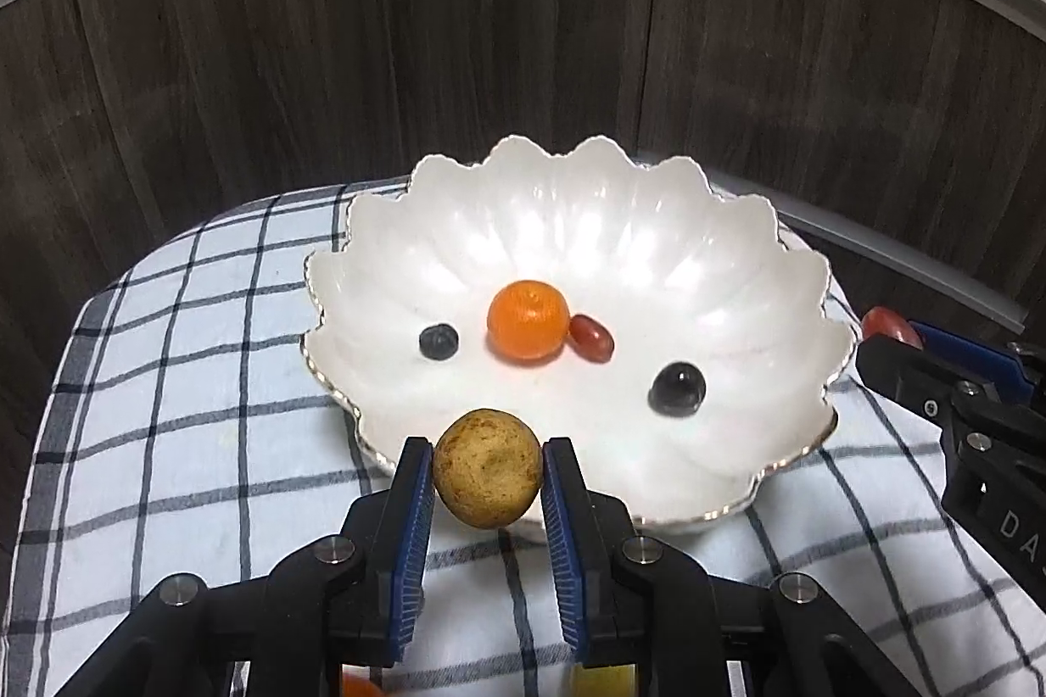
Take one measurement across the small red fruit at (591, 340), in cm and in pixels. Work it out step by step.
Physical span ~ 2.9 cm
Endpoints: (568, 328), (613, 352)
Span in pixels = sqrt((613 - 568)**2 + (352 - 328)**2) = 51 px
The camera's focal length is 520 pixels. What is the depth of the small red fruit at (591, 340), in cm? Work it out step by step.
Distance = focal length * physical span / span in pixels = 520 * 2.9 / 51 = 29.6 cm
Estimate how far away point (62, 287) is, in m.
0.41
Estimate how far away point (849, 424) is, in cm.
24.7
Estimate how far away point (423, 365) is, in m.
0.29
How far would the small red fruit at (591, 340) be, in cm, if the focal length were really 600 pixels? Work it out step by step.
Distance = focal length * physical span / span in pixels = 600 * 2.9 / 51 = 34.1 cm
